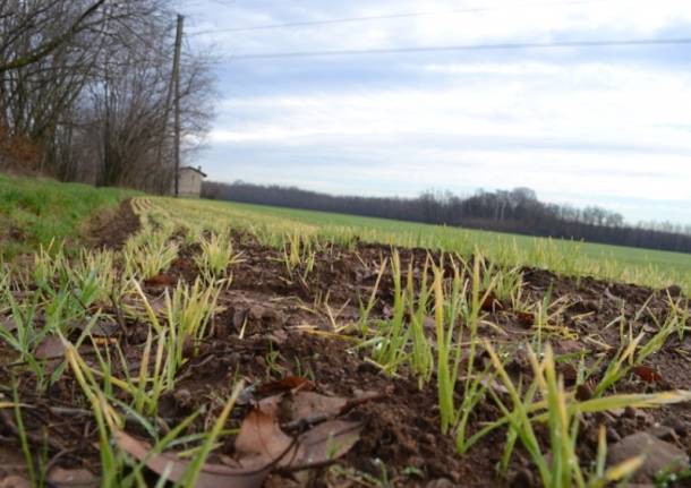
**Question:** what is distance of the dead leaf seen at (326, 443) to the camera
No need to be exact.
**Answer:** Depth: 51 centimetres.

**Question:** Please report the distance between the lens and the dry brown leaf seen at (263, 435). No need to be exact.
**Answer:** It's roughly 51 centimetres from the lens.

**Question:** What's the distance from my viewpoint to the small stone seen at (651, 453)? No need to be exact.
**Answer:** Close to 50 centimetres.

